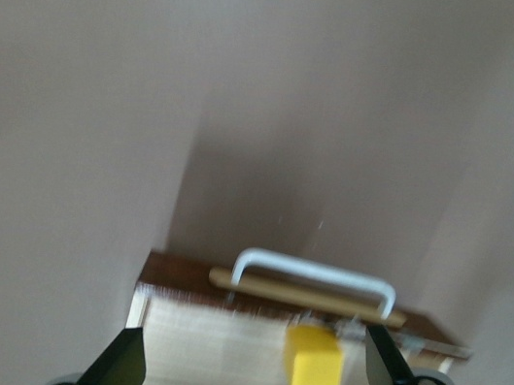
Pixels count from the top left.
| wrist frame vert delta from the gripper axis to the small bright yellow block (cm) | down: 11 |
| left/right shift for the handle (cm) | right: 3 |
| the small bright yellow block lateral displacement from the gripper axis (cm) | right: 4 |
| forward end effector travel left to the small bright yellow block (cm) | 19 |
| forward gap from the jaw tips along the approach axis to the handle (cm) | 19 |
